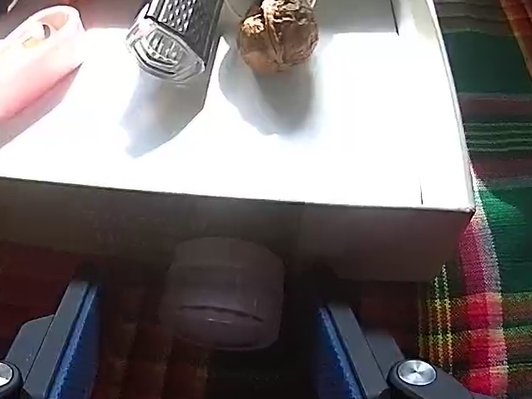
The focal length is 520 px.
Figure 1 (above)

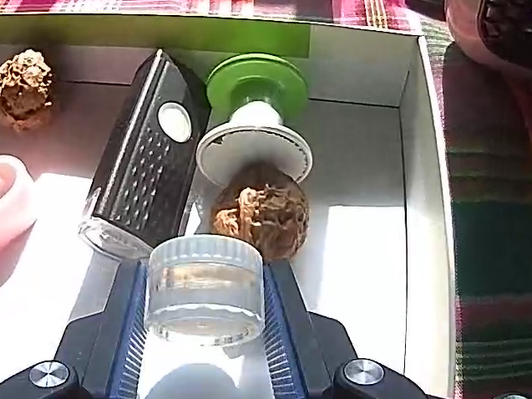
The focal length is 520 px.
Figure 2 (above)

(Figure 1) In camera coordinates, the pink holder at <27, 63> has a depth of 0.177 metres.
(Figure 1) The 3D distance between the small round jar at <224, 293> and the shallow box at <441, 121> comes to 0.071 metres.
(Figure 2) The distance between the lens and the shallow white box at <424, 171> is 0.139 metres.
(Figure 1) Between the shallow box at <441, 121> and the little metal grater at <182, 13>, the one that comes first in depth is the shallow box.
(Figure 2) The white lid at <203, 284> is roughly 0.026 metres across.
